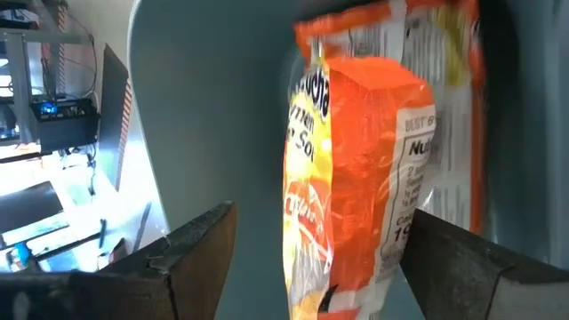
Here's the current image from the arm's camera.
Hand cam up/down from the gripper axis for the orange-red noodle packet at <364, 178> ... Up
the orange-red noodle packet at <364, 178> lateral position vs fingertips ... Right by 1 centimetre
